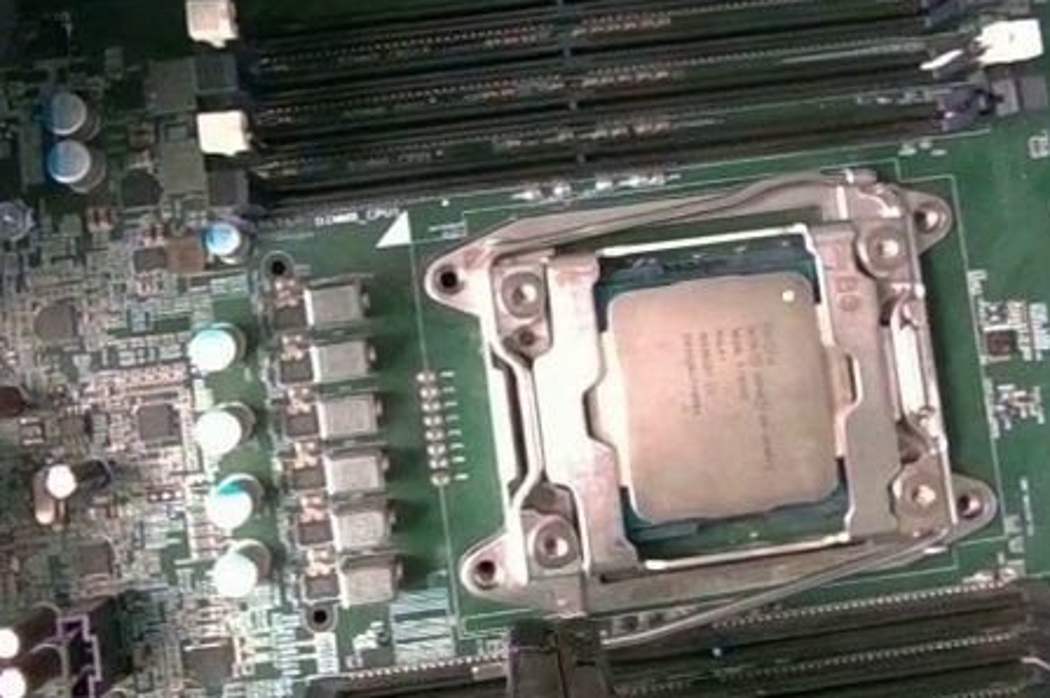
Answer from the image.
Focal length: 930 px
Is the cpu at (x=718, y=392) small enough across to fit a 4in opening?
yes
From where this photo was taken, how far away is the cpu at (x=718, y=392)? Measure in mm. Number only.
169
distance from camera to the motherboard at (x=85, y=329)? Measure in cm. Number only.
17.6
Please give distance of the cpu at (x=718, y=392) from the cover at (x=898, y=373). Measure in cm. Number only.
3.6
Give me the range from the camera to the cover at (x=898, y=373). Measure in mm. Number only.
174
